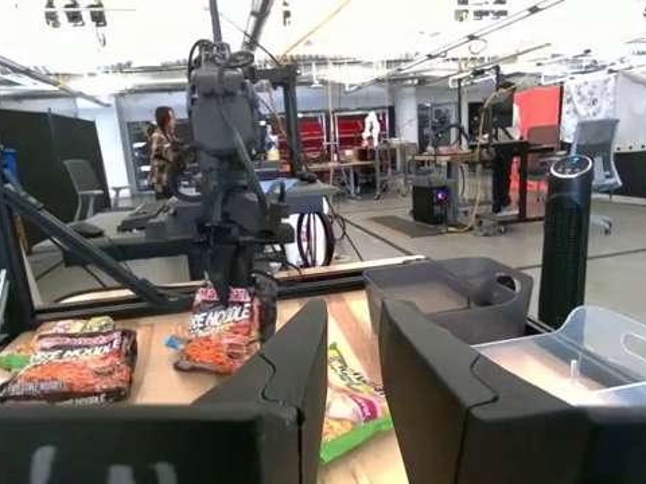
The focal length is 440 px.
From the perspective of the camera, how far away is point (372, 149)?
564.1 cm

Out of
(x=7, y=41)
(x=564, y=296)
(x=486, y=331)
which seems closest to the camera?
(x=486, y=331)

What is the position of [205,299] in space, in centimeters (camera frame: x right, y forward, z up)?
(-15.5, 56.8, -7.5)

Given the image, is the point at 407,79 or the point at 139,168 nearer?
the point at 139,168

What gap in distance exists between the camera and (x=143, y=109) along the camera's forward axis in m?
5.135

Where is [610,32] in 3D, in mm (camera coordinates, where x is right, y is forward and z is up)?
(3473, 5281, 2534)

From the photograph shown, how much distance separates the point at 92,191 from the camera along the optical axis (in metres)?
4.457

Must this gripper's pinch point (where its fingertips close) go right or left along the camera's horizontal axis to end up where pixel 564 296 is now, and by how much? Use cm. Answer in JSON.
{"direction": "right", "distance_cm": 93.3}

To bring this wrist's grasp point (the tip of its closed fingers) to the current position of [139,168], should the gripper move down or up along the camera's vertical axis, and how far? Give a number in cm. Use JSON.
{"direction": "up", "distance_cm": 88.7}

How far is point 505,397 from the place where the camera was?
61 mm

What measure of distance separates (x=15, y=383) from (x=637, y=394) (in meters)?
0.611

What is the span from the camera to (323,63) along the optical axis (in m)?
5.482

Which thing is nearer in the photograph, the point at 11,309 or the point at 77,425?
the point at 77,425

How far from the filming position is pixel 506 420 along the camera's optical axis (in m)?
0.055

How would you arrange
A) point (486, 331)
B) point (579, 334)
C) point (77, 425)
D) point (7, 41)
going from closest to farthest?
1. point (77, 425)
2. point (579, 334)
3. point (486, 331)
4. point (7, 41)

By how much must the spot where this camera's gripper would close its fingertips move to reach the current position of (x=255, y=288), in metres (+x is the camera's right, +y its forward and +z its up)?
(-0.099, 0.465, -0.042)

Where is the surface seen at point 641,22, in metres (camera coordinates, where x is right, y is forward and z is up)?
(3.747, 5.152, 2.595)

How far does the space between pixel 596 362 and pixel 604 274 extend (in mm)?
3586

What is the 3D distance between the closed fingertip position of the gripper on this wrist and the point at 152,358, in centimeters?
57.9

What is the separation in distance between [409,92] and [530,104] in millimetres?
1483

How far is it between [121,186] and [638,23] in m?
6.411

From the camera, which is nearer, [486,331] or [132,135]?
[486,331]

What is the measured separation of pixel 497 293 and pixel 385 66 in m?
5.466

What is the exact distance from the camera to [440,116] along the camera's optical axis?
18.029 feet

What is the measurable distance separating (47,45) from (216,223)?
5751 mm

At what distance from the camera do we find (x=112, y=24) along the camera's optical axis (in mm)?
4874

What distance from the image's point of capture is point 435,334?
84mm
